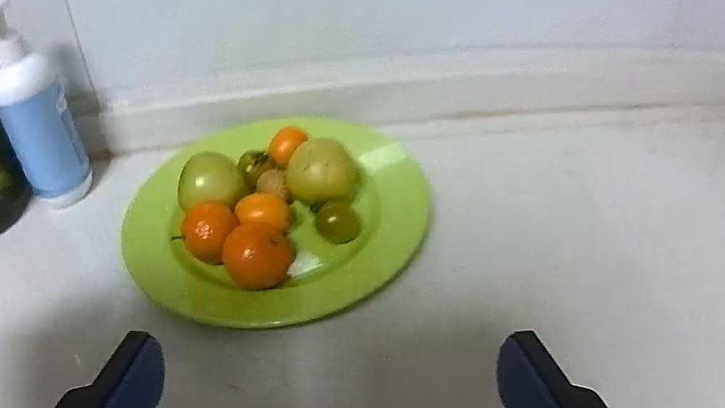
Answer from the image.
Input: Which of the orange near 256,254 or the green fruit near 210,175 leaves more empty space between itself and the top of the image?
Output: the orange
Input: Does the right half of the photo contain less or more of the green fruit near 210,175 than the left half?
Output: less
Input: If this photo were cut into a left photo and a right photo, which one, right or left, would the green fruit near 210,175 mostly be missing from?
Output: right
